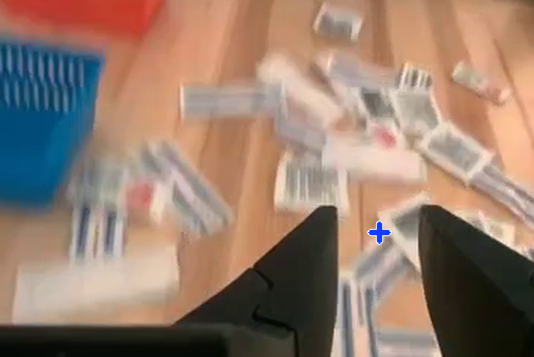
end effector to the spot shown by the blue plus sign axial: 218 millimeters.
